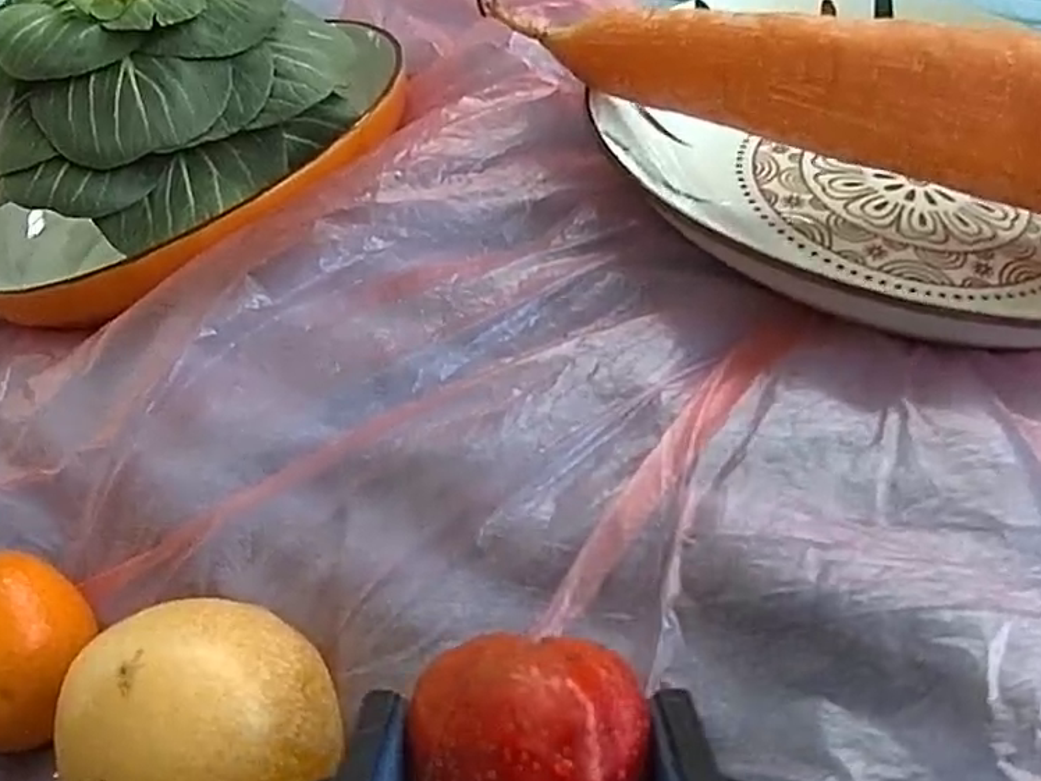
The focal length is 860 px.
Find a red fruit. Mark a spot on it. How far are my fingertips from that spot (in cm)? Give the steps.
Where the fingertips would meet: pixel (532, 725), depth ≈ 12.9 cm
Red fruit: pixel (530, 735), depth ≈ 10.0 cm
Forward = object depth - fingertip depth = 10.0 - 12.9 = -2.9 cm
Right of the fingertips ≈ 0.0 cm
Down from the fingertips ≈ -0.7 cm
Total distance = sqrt(forward^2 + right^2 + down^2) = sqrt((-2.9)^2 + 0.0^2 + (-0.7)^2) = 3.0 cm
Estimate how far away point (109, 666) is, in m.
0.122
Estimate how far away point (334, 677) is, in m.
0.144
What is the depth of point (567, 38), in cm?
21.0
